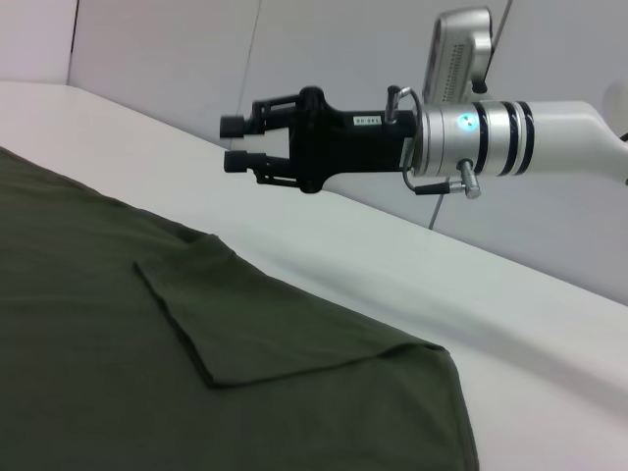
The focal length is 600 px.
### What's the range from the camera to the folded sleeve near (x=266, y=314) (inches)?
19.2 inches.

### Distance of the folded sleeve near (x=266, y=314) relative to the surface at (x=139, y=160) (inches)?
16.6 inches.

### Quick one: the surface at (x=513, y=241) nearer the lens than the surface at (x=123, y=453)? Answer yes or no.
No.

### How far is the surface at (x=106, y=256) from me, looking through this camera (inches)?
20.3 inches.

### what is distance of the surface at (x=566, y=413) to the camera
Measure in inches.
18.6 inches.

